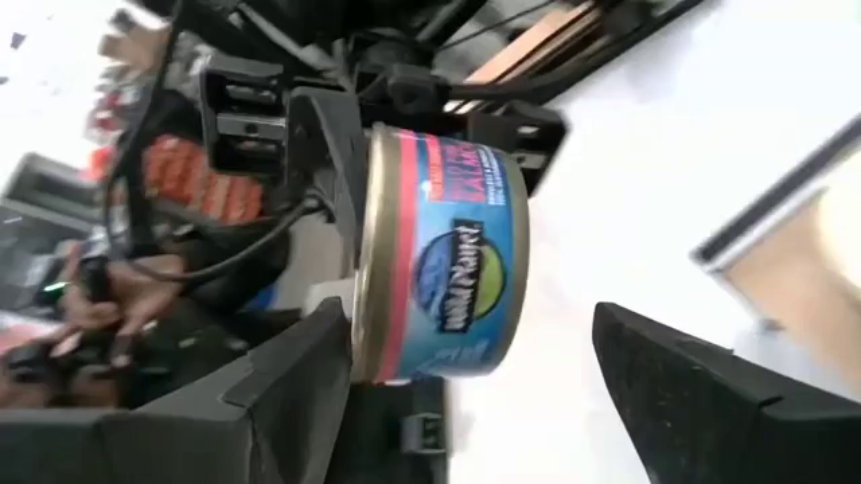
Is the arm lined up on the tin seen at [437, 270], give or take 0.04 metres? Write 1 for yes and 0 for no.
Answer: 1
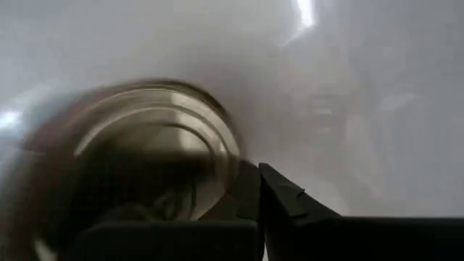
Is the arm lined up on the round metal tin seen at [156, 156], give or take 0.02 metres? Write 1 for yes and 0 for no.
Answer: 0
